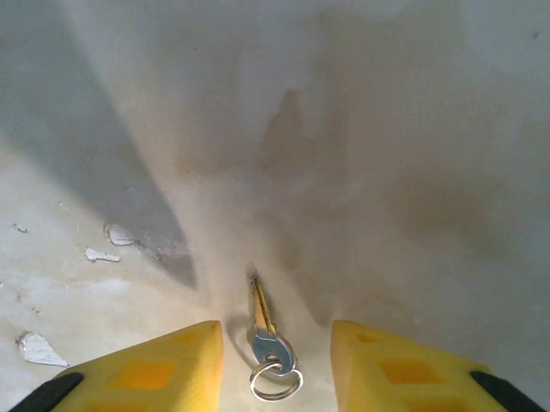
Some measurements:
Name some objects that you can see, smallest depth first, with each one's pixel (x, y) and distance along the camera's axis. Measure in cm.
metal key: [267, 344]; 9.5 cm
silver key ring: [268, 364]; 9.6 cm

